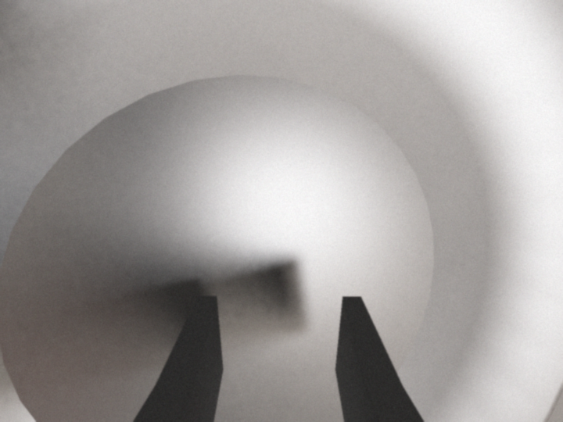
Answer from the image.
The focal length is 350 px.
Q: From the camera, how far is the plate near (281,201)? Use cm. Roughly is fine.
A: 9 centimeters
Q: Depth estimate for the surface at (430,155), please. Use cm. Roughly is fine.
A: 9 centimeters
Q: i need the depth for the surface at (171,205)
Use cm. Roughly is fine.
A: 8 centimeters
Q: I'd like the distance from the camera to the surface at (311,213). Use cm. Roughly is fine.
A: 9 centimeters
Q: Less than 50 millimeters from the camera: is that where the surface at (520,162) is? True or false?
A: false
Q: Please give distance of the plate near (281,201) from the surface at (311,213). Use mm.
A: 9 millimeters
